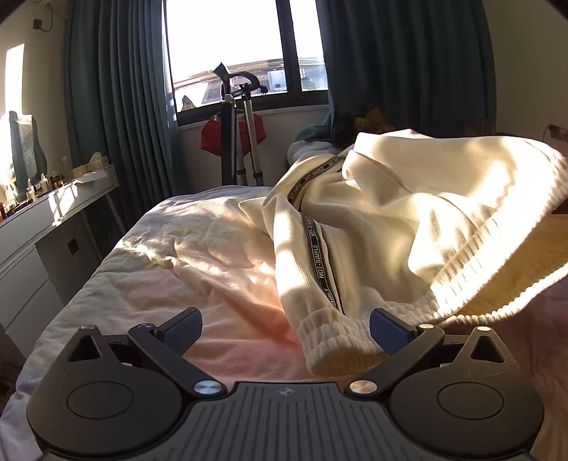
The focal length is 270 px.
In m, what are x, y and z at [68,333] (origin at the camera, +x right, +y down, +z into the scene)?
(-0.271, 0.108, 0.229)

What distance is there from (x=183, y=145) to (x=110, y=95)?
68.0 cm

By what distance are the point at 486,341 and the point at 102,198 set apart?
1.97m

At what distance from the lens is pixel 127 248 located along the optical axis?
419mm

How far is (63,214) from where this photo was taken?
92.6 cm

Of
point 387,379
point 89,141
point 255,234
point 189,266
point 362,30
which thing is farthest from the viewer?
point 89,141

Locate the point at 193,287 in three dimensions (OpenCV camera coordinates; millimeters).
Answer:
(-118, 52, 315)

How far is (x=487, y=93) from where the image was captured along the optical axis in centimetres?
127.8

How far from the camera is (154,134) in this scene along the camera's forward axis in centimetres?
138.5

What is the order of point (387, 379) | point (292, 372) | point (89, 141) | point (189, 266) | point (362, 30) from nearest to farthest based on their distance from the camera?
point (387, 379) → point (292, 372) → point (189, 266) → point (362, 30) → point (89, 141)

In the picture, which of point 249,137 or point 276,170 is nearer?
point 249,137

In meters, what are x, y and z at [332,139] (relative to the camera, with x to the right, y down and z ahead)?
(0.228, -0.545, 1.254)

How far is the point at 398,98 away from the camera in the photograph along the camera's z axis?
1371mm

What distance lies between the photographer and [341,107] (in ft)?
4.30

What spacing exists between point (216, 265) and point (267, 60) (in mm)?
1662

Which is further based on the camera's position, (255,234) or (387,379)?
(255,234)

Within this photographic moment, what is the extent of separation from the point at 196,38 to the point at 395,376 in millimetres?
2019

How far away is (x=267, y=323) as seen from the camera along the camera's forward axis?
0.26m

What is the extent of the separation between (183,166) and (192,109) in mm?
390

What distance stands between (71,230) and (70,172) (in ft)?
1.44

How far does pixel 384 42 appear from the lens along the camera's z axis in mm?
1183

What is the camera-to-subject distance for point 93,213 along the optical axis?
5.005 feet
